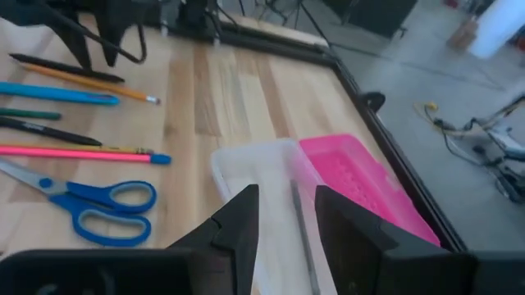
three-part gripper move to the thin dark pencil at (303, 233) (meters; use signs: + is right and up and forward):
(0.04, -0.16, 0.18)
